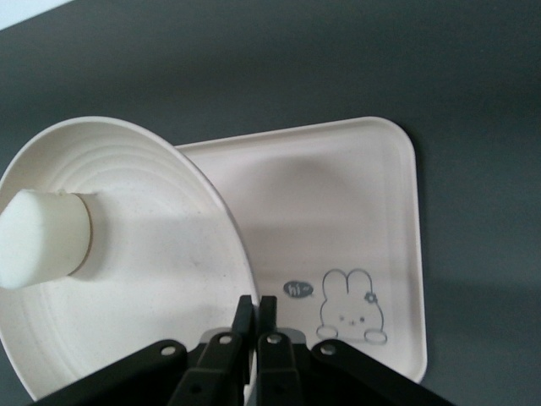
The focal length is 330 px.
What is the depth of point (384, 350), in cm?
26.2
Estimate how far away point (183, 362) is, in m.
0.112
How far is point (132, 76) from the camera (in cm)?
33.9
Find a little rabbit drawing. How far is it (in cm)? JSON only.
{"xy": [350, 314], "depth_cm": 27.1}
